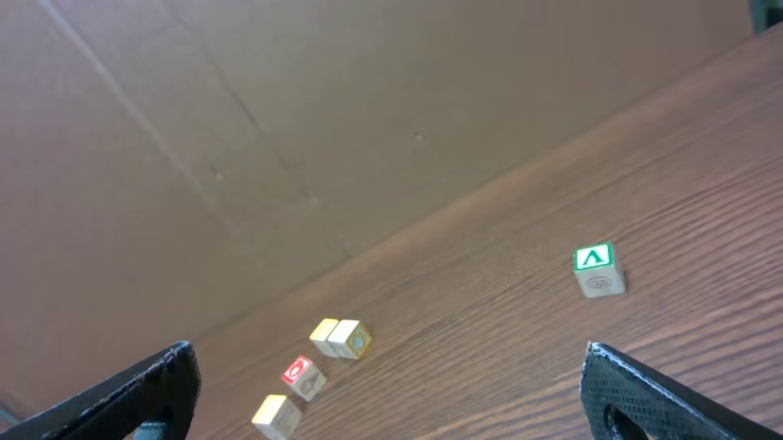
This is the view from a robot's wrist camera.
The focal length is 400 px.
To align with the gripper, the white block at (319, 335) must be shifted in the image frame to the right.
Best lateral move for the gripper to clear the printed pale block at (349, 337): right.
